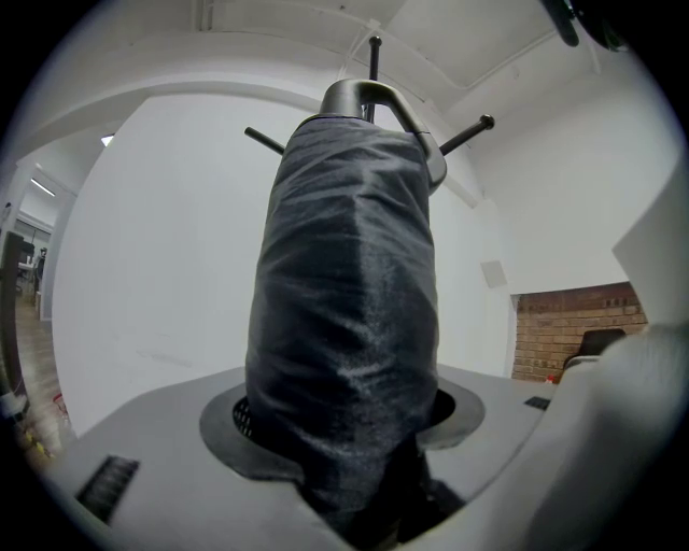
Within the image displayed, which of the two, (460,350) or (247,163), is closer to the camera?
(247,163)

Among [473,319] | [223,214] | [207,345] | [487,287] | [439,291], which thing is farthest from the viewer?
[487,287]

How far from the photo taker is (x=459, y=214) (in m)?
1.017

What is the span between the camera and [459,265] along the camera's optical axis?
35.33 inches

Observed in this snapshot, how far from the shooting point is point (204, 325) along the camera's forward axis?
1.175 feet

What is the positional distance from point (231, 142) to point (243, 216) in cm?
35.4

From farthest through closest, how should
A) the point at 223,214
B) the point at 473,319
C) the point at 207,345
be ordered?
the point at 473,319
the point at 223,214
the point at 207,345

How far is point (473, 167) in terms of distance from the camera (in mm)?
1288

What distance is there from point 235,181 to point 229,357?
0.555 m

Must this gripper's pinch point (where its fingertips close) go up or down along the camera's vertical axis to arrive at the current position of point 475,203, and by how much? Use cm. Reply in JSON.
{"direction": "up", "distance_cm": 68.6}

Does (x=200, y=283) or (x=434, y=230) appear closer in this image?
(x=200, y=283)

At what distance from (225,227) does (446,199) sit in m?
1.257

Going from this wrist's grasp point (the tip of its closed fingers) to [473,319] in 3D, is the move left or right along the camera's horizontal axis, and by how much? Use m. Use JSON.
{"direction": "right", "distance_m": 0.849}

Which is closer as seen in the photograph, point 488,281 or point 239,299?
point 239,299

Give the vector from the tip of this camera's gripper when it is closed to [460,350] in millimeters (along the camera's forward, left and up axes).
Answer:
(691, -677, -397)

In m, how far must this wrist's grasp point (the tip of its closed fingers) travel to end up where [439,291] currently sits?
0.812

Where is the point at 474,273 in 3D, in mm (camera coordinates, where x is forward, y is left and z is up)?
(988, -923, 9)

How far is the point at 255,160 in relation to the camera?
1.559 ft

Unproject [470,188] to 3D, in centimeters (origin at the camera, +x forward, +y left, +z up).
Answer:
(111.2, -109.6, 75.6)

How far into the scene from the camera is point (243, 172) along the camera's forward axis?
45.3 centimetres

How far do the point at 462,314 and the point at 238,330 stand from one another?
3.634 ft

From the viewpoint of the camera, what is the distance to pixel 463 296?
2.873 ft

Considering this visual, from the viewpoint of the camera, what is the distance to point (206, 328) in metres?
0.359

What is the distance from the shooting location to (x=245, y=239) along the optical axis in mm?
433

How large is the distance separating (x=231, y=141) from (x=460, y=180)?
150.5cm

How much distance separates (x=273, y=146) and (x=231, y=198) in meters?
0.361

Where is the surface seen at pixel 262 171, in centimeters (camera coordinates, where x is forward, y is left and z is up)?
(47.9, 29.4, 36.6)
